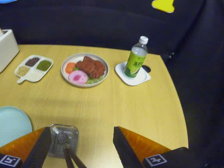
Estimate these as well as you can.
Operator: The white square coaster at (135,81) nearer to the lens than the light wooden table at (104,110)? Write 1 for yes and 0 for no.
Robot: 0
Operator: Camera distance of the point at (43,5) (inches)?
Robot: 18.2
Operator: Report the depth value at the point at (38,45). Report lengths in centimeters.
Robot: 63.2
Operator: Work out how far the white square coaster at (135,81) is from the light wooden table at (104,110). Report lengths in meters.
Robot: 0.196
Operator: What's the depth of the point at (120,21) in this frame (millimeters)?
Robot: 621
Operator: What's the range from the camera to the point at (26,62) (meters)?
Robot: 0.501
